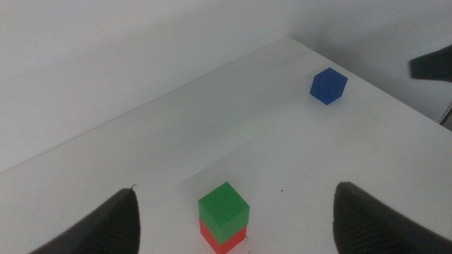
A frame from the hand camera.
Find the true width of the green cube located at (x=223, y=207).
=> 66 mm
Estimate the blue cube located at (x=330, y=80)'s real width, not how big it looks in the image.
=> 70 mm
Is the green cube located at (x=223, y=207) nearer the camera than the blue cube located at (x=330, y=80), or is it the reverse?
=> the green cube
